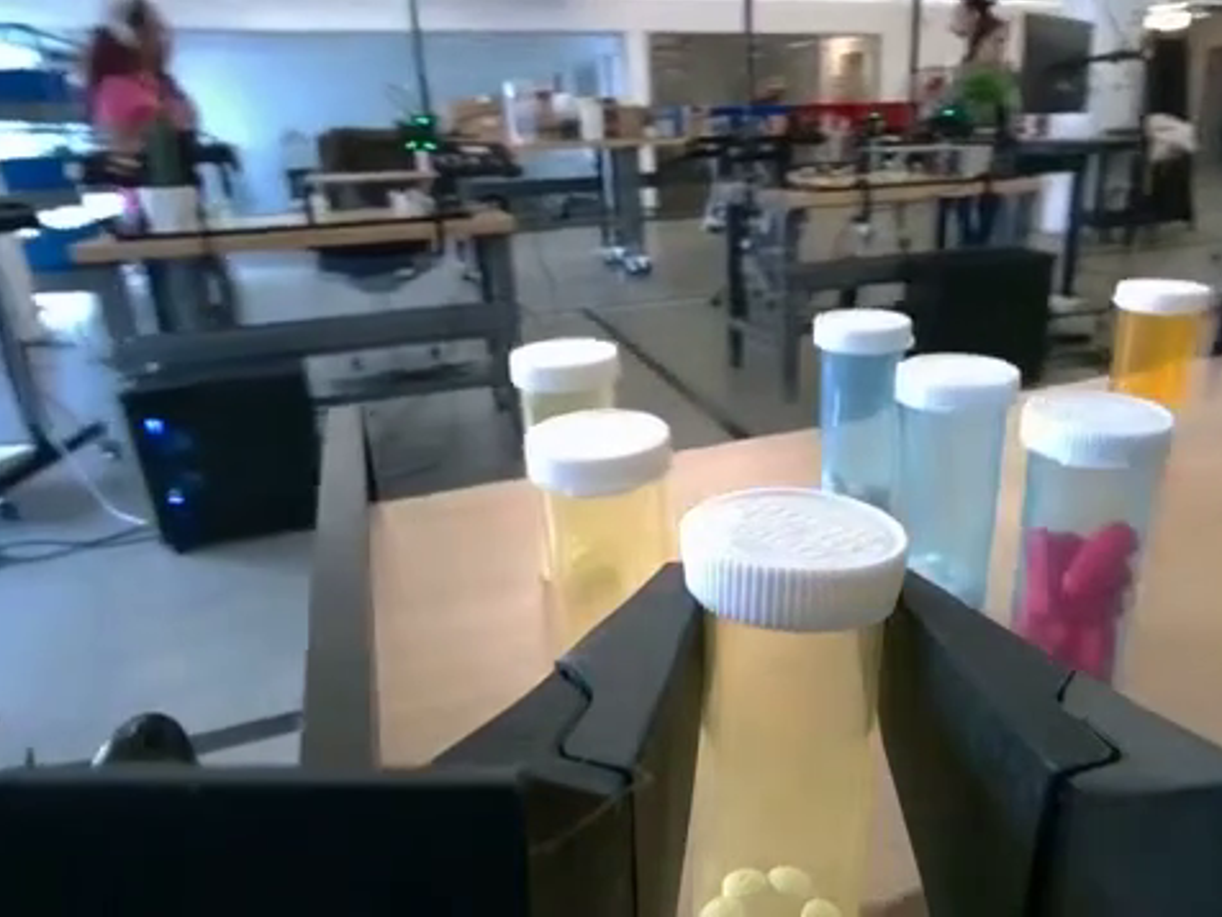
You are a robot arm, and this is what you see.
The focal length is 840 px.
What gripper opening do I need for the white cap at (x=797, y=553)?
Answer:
2.5 cm
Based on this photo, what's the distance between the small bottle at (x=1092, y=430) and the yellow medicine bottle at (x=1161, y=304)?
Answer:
14.0 cm
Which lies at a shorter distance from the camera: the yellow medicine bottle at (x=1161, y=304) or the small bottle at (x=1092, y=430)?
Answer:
the small bottle
